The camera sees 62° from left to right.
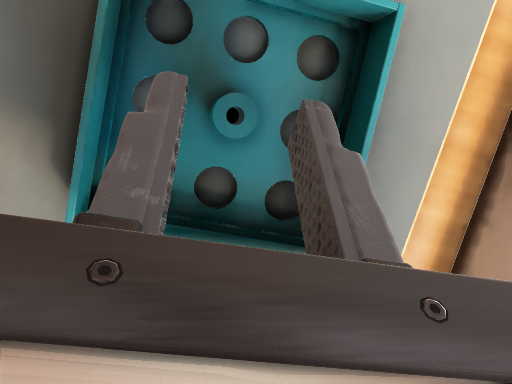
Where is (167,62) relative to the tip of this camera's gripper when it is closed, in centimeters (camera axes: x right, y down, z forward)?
(-3.3, -2.8, 3.3)

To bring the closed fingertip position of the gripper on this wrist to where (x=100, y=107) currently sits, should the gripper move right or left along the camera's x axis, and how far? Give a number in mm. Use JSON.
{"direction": "left", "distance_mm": 57}

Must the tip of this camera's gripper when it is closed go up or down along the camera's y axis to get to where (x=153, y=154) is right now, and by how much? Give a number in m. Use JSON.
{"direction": "down", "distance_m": 0.019}

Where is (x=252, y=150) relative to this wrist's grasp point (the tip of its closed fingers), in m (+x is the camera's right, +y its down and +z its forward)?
(0.004, 0.009, 0.045)

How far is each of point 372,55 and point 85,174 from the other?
12.8cm

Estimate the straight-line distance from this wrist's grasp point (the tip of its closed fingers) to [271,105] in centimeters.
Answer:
4.6

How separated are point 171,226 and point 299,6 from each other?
0.11m

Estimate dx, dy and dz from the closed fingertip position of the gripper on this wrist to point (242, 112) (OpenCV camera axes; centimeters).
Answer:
(0.0, -0.5, 2.5)

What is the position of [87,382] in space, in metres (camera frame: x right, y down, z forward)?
(-0.018, 0.021, 0.046)

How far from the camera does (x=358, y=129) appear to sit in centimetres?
18.1

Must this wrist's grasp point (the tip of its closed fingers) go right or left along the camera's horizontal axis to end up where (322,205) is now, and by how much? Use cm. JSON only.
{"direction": "right", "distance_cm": 2.2}

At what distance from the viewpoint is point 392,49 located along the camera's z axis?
0.17m

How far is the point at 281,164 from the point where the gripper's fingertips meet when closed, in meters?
0.05

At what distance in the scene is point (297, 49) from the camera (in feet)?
0.62

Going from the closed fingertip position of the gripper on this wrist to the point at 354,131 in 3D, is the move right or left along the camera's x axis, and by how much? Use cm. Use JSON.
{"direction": "right", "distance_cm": 4.8}

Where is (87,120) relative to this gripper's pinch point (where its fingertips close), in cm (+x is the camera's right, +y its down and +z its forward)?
(-5.6, 0.2, 0.6)

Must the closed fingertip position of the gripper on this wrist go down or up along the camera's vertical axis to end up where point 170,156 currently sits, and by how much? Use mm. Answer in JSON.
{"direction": "down", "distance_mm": 19}

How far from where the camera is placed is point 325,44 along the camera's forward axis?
19.6cm

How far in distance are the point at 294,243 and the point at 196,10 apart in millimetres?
112

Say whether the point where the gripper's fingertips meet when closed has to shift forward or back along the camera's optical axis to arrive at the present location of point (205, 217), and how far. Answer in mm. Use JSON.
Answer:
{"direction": "forward", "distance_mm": 48}
